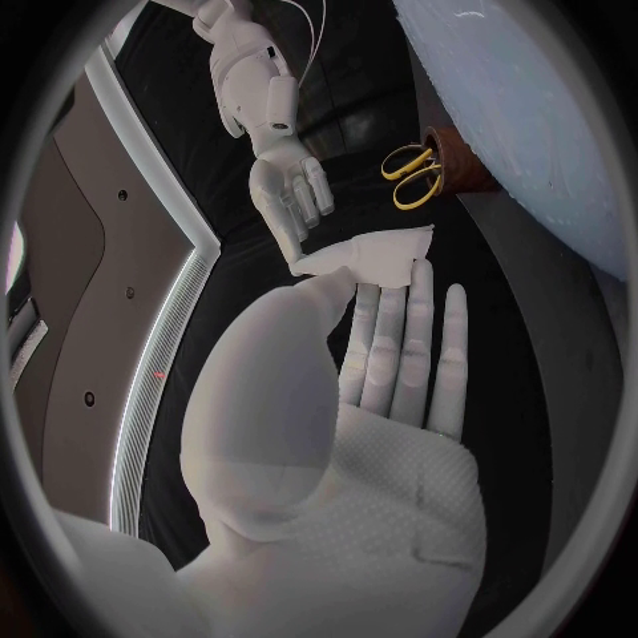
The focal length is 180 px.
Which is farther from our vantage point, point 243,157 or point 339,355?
point 243,157

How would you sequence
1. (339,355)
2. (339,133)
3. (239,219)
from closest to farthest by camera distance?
(339,355) → (339,133) → (239,219)

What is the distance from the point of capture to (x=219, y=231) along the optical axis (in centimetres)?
143.3

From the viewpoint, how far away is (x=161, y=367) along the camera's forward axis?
982mm

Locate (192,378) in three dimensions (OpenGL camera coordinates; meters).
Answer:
(-0.759, -0.279, -0.888)

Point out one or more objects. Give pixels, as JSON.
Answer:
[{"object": "mask", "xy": [382, 254]}, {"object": "scissors", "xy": [415, 180]}]

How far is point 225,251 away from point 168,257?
1.645 feet

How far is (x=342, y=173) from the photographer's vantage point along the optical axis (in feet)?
3.39

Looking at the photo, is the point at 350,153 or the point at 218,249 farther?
the point at 218,249

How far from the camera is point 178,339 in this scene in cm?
112.8

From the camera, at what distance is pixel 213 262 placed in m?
1.42

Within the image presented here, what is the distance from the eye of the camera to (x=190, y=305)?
1232mm

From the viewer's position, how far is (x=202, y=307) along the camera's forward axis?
117.7cm

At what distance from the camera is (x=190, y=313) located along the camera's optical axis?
1224 millimetres

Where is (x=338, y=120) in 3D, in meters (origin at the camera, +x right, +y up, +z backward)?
(0.105, 0.927, -0.801)

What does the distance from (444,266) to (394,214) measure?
0.36 m

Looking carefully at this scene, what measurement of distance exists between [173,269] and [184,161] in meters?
0.68

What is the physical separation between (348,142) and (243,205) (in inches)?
33.88
